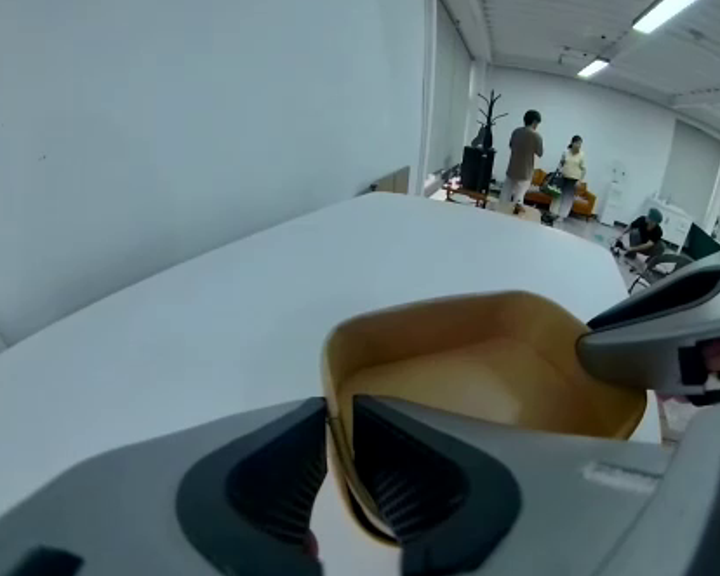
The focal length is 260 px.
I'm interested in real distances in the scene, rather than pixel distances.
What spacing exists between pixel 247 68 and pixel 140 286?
0.47 meters

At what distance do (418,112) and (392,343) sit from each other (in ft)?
5.26

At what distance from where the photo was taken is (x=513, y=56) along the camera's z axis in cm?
309.5

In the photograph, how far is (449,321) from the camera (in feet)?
0.57

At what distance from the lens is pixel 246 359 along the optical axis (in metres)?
0.23

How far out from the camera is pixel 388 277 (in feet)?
1.16

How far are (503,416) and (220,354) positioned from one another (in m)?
0.24

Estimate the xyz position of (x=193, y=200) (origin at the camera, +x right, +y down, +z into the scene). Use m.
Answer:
(-0.305, -0.160, 0.410)

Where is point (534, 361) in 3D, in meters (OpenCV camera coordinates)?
(0.129, 0.055, 0.175)

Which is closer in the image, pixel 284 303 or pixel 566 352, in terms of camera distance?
pixel 566 352

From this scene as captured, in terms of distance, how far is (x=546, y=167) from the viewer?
143.51 inches

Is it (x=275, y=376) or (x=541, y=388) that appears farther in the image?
(x=275, y=376)

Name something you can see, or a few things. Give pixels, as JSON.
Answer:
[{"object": "white wall", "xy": [115, 58]}]

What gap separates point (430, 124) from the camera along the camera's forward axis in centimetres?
148.9

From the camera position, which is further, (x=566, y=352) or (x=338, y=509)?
(x=566, y=352)

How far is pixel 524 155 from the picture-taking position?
9.234 ft

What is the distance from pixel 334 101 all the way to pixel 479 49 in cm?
437.9

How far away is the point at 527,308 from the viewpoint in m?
0.18
